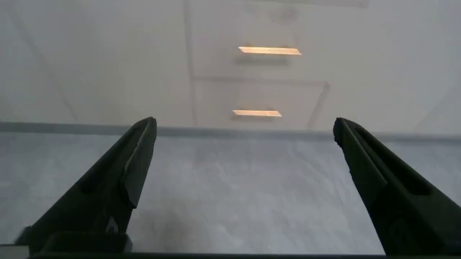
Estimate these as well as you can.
Q: The drawer at x=223, y=97 — real length? Tell me briefly.
A: Roughly 14.6 in.
Q: Find the distance between the drawer at x=223, y=97 and the camera. Answer in a sentence.
A: I'd say 27.4 in.
